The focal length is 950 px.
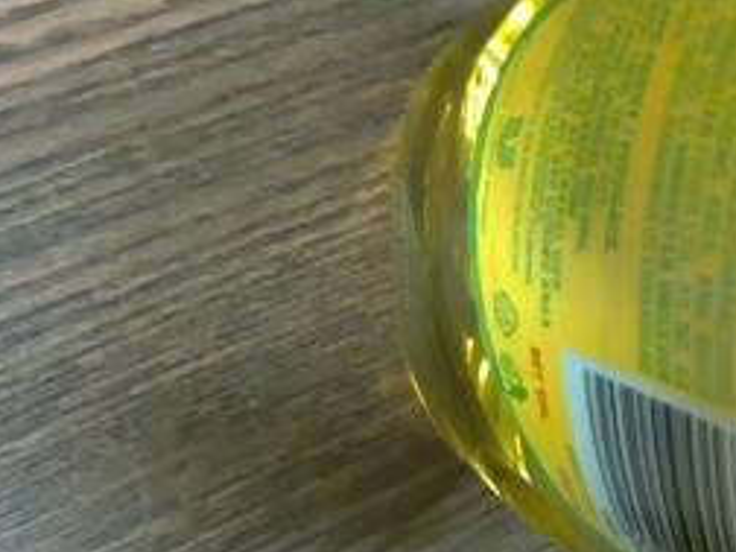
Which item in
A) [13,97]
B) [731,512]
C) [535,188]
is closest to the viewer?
[731,512]

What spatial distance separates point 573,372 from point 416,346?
0.045 meters

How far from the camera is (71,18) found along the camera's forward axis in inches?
4.03

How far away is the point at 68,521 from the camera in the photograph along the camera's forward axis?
0.107 m

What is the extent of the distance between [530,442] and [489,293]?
0.044ft

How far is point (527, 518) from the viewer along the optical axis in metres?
0.114

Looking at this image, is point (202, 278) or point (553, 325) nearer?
point (553, 325)

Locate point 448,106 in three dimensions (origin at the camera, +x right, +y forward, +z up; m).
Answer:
(0.009, 0.100, 0.018)

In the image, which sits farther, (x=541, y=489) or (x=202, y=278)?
(x=202, y=278)

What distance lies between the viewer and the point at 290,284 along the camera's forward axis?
0.110m

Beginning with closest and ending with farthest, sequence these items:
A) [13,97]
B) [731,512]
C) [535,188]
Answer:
[731,512], [535,188], [13,97]

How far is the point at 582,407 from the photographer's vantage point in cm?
6.7

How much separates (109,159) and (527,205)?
0.050 meters

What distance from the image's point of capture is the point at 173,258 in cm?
10.7

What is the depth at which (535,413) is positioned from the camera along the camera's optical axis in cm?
7.7

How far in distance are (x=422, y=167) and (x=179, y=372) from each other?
0.034m

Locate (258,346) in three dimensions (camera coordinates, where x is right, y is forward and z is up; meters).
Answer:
(-0.012, 0.109, -0.008)

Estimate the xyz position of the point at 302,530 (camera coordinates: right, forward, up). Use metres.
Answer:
(-0.007, 0.113, -0.030)

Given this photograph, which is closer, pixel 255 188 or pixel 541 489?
pixel 541 489

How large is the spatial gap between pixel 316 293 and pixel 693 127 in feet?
0.202

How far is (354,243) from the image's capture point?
111mm

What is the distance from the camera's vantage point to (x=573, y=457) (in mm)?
71

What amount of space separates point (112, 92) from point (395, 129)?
0.030 m
